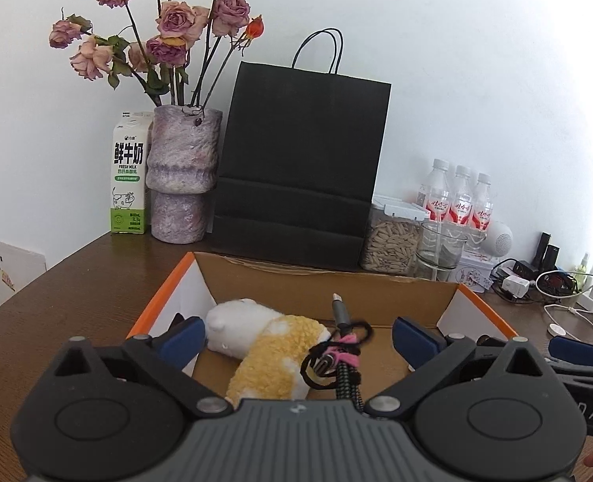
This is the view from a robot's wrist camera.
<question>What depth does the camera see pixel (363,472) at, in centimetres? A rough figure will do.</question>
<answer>roughly 4 centimetres</answer>
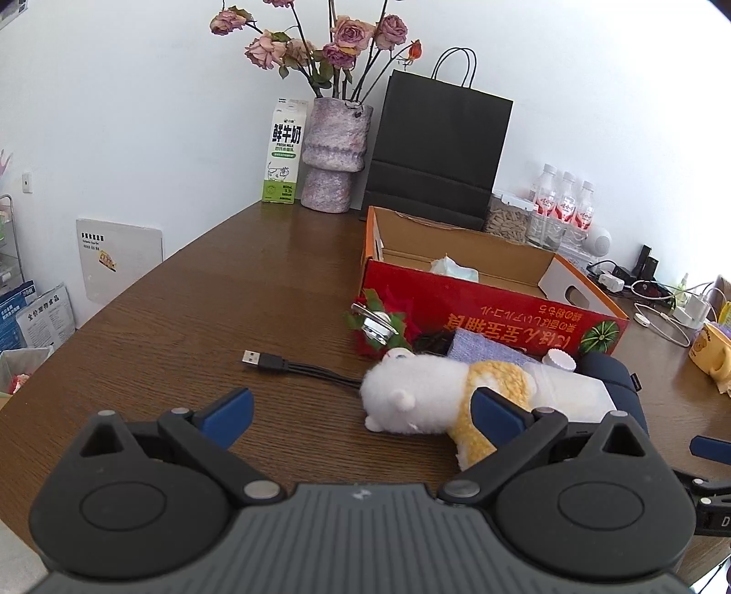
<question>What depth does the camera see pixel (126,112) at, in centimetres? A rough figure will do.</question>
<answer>roughly 70 centimetres</answer>
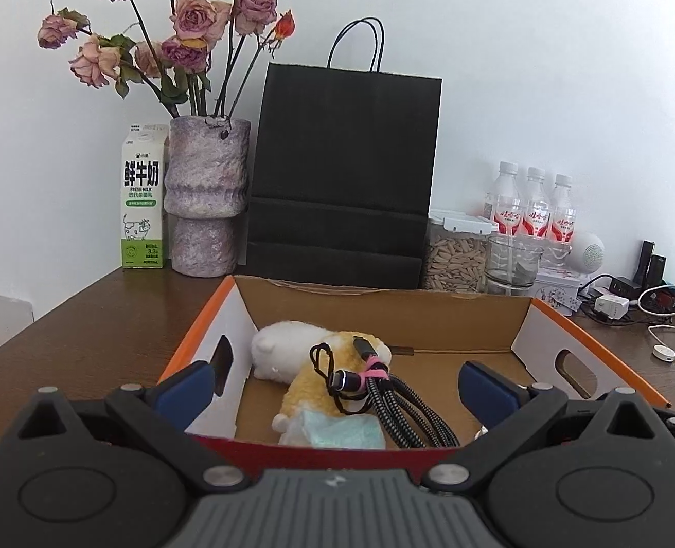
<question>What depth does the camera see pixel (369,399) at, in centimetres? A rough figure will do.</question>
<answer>roughly 22 centimetres</answer>
